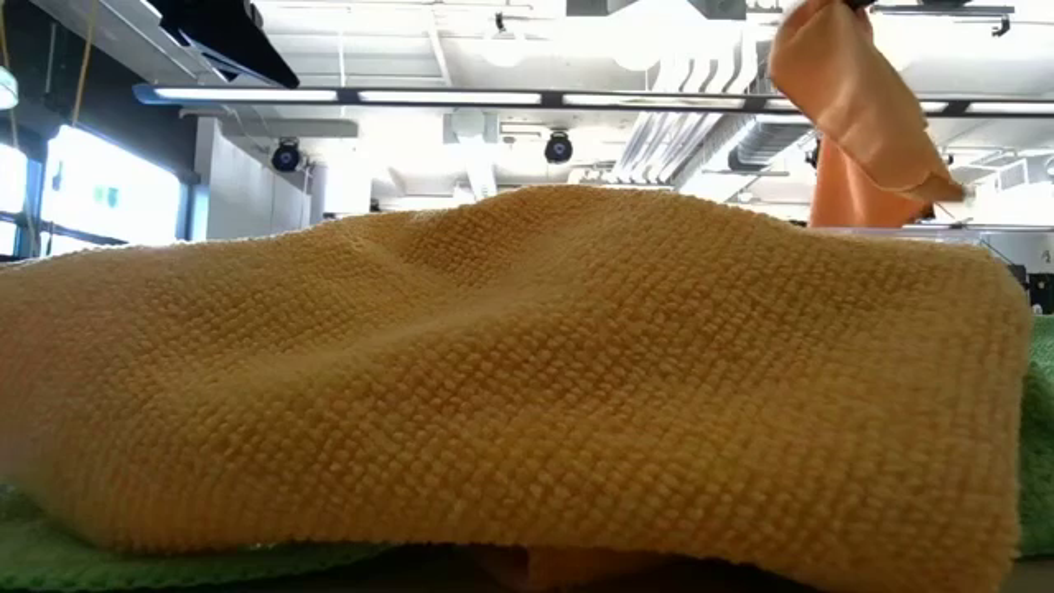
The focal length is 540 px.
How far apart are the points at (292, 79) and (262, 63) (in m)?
0.02
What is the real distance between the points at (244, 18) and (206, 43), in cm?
3.4
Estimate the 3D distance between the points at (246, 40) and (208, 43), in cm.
2.6
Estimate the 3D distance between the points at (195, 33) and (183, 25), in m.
0.01
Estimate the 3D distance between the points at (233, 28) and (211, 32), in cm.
1.6
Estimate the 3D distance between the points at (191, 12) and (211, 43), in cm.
2.3
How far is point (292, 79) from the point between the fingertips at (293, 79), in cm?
0.4
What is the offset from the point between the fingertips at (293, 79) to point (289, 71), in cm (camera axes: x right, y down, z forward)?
-0.1, -0.4, -0.6
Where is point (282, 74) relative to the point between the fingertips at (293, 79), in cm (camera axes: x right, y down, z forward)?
-0.6, -0.1, -0.7
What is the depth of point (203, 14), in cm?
39.0
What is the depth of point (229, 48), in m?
0.41
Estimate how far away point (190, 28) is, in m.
0.39
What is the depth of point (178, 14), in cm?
42.1
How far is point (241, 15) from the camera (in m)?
0.41
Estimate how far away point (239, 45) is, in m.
0.41
